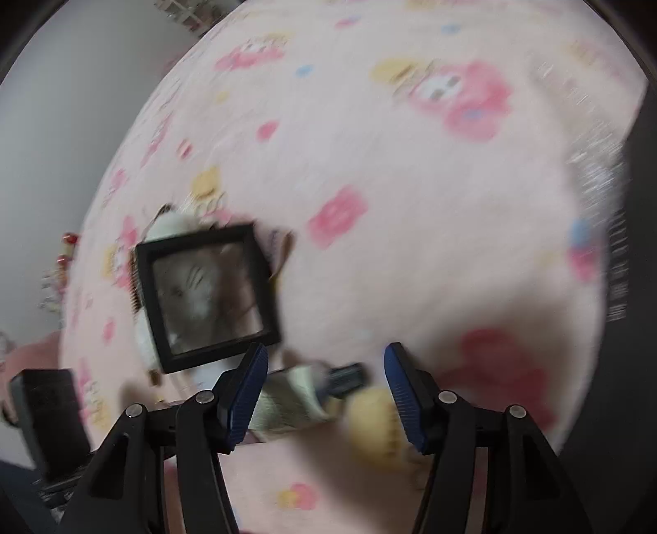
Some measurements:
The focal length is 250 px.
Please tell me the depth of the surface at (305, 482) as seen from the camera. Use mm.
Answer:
96
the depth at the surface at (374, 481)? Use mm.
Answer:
83
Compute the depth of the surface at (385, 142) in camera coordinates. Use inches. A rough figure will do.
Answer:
5
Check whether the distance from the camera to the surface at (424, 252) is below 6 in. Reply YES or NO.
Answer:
YES
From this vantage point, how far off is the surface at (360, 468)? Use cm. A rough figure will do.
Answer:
9
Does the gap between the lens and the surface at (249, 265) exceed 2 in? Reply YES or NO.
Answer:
YES
